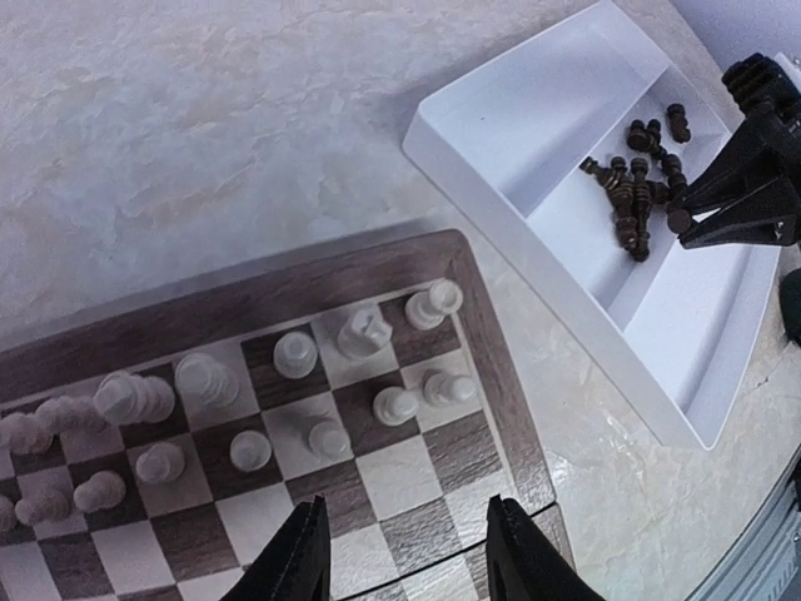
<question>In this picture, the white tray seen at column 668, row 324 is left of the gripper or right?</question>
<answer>Right.</answer>
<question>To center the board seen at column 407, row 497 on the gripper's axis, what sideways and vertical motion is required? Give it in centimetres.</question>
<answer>Right: 0.1 cm and down: 6.5 cm.</answer>
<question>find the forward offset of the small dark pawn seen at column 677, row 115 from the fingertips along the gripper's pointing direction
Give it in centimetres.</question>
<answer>29.1 cm.</answer>
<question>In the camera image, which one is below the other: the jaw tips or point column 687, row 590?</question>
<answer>Point column 687, row 590.</answer>
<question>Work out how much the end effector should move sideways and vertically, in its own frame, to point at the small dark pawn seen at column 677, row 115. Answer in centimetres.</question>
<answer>Right: 24.4 cm and up: 9.6 cm.</answer>
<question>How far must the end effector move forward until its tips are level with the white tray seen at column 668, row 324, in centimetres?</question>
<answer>16.9 cm.</answer>
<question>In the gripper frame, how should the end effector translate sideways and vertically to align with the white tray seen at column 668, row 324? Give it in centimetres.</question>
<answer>Right: 18.4 cm and down: 4.5 cm.</answer>
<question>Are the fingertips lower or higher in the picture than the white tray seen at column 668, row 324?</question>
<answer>Lower.</answer>
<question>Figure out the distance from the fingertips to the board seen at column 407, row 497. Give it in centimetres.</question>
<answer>8.7 cm.</answer>
